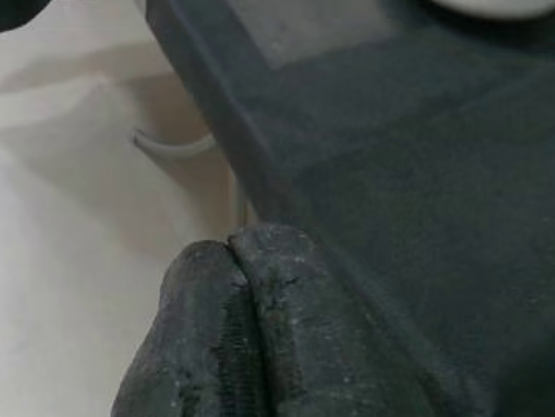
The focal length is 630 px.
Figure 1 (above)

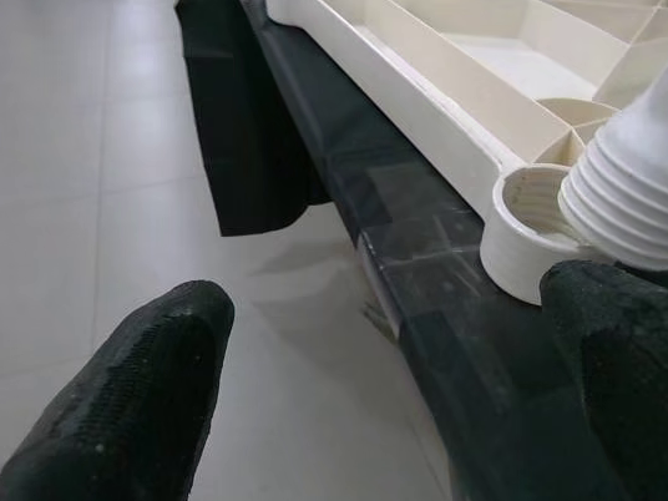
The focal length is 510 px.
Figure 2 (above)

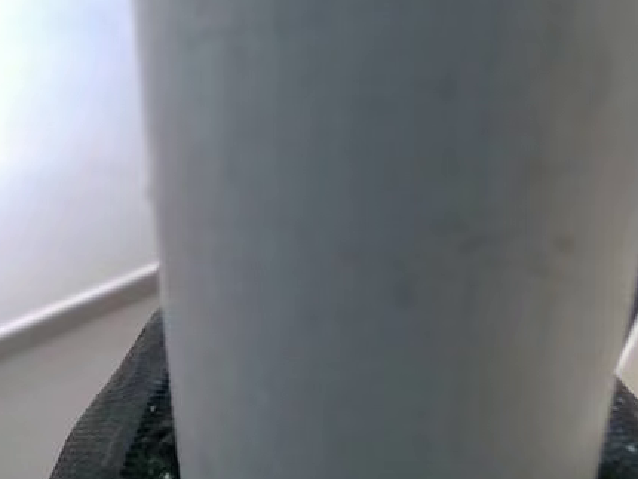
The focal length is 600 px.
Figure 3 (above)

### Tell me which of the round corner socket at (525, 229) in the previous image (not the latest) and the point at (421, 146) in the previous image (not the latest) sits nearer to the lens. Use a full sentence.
Of the point at (421, 146) in the previous image (not the latest) and the round corner socket at (525, 229) in the previous image (not the latest), the one nearer the lens is the round corner socket at (525, 229) in the previous image (not the latest).

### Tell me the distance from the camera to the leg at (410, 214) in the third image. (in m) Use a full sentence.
From the lens, the leg at (410, 214) in the third image is about 0.057 m away.

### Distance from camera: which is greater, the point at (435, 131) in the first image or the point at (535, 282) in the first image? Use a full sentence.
Of the two, the point at (435, 131) in the first image and the point at (535, 282) in the first image, the farther is the point at (435, 131) in the first image.

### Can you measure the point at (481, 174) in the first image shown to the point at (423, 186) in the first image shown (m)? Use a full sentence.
The 3D distance between the point at (481, 174) in the first image shown and the point at (423, 186) in the first image shown comes to 0.019 m.

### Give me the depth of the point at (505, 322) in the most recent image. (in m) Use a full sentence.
The point at (505, 322) in the most recent image sits 0.059 m from the camera.

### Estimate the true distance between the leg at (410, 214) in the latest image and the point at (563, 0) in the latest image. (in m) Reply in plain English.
Straight-line distance, the leg at (410, 214) in the latest image to the point at (563, 0) in the latest image: 0.023 m.

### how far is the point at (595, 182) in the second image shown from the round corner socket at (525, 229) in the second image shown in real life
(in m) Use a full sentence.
The 3D distance between the round corner socket at (525, 229) in the second image shown and the point at (595, 182) in the second image shown comes to 0.033 m.

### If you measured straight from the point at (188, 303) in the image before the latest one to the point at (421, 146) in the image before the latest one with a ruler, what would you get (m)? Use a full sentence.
The point at (421, 146) in the image before the latest one lies at a distance from the point at (188, 303) in the image before the latest one of about 0.245 m.

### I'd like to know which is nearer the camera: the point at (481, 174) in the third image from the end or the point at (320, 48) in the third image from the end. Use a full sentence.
The point at (481, 174) in the third image from the end and the point at (320, 48) in the third image from the end differ in depth, and the closer of them is the point at (481, 174) in the third image from the end.

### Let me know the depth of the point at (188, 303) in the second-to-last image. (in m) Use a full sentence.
The camera sees the point at (188, 303) in the second-to-last image at a depth of 0.089 m.

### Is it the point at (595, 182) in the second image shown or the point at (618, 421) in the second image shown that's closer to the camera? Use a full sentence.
Between the point at (595, 182) in the second image shown and the point at (618, 421) in the second image shown, the lens is nearest to the point at (618, 421) in the second image shown.

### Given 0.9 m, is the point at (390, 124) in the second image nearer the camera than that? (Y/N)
Y

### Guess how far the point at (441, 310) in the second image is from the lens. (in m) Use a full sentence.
The estimated depth of the point at (441, 310) in the second image from the camera is 0.238 m.

